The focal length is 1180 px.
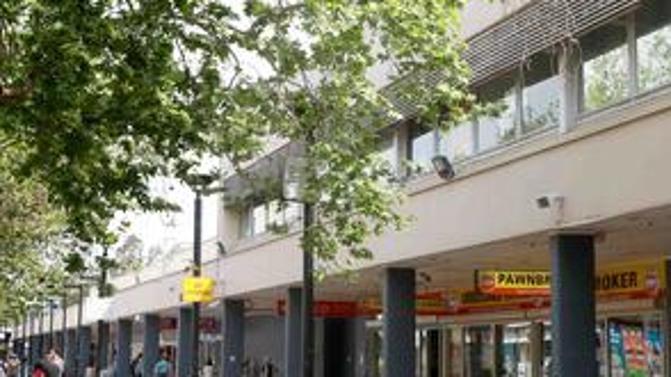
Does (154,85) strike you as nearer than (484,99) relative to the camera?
Yes

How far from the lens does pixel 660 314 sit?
20602 mm

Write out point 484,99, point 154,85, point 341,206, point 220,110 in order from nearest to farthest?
1. point 154,85
2. point 220,110
3. point 341,206
4. point 484,99

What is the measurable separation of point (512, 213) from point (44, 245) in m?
11.1

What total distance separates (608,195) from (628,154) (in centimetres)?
67

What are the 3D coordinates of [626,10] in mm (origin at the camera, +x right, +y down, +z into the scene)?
(3768, -2306, 15137)

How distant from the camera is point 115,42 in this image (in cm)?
952

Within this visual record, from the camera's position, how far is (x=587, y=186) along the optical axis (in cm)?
1536

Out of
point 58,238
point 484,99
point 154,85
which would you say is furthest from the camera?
point 58,238

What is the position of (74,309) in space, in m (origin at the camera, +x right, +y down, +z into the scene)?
(-15.19, 7.06, 70.14)

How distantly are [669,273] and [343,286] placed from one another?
11100 millimetres

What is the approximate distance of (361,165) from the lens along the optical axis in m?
14.0

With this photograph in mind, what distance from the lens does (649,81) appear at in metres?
15.4

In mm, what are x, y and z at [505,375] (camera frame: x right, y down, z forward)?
(3837, 4221, 26492)

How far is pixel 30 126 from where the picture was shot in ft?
34.6

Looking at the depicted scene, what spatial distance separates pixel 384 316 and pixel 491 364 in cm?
520

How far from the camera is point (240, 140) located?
487 inches

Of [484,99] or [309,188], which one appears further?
[484,99]

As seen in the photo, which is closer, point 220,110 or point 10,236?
point 220,110

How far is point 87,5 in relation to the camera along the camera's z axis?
30.6 feet

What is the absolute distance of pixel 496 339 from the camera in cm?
2676

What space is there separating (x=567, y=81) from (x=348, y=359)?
21.0 meters

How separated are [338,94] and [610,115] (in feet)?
16.6
